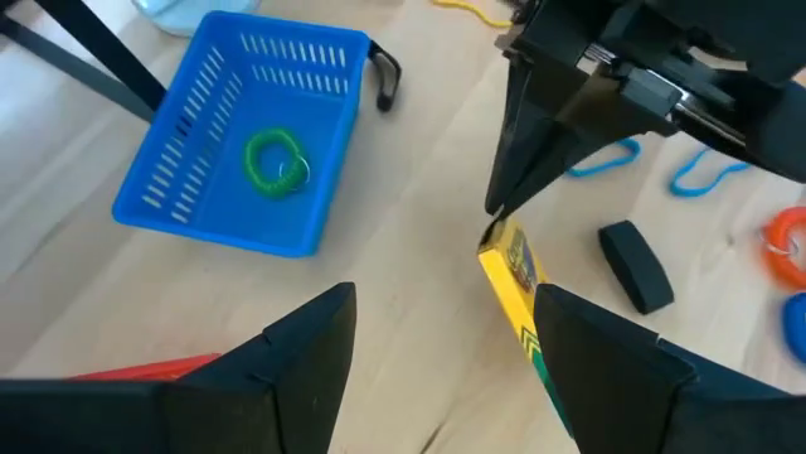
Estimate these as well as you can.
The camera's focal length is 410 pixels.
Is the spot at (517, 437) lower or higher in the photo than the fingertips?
lower
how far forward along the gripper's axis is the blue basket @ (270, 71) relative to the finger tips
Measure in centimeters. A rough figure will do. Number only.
23
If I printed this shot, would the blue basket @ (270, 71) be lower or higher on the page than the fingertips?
higher
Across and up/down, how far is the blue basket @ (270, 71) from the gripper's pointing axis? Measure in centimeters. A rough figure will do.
left by 11 and up by 6
